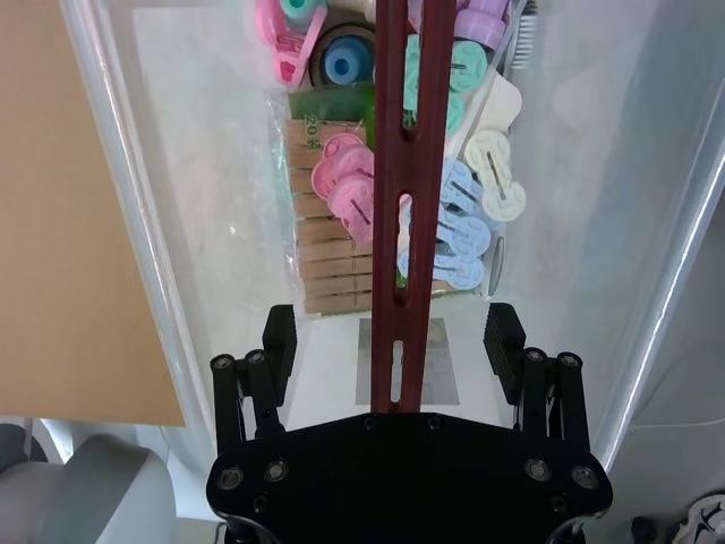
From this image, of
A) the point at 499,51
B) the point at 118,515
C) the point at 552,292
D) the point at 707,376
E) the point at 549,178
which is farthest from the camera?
the point at 707,376

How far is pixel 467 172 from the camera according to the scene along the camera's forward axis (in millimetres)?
267

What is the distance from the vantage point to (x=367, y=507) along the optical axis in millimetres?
101

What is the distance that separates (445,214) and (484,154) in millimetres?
42

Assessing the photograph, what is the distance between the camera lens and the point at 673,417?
1095 mm

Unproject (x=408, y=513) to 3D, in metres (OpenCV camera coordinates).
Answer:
(0.011, 0.054, 0.100)

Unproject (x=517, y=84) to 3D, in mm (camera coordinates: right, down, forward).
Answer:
(94, -113, 265)

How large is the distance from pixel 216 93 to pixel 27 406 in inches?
17.63

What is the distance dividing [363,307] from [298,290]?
49 millimetres

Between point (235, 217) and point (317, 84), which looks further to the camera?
point (235, 217)

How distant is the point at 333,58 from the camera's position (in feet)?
0.817

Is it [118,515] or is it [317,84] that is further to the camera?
[118,515]

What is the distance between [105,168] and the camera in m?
0.350

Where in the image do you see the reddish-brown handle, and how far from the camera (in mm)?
(402, 171), 139 mm

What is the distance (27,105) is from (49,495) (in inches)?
17.08

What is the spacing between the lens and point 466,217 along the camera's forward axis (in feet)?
0.896

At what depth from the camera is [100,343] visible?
444 mm

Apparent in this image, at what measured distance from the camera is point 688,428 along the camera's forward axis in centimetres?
110.8
